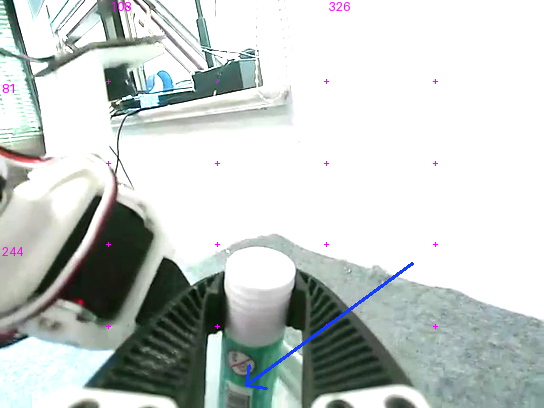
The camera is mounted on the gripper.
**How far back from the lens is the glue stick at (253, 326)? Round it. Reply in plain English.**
It's 12 cm away.

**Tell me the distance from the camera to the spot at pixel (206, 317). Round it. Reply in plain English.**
It's roughly 10 cm from the lens.

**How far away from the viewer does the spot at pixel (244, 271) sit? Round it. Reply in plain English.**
12 cm.

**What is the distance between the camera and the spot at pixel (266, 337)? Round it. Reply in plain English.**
Around 12 cm.

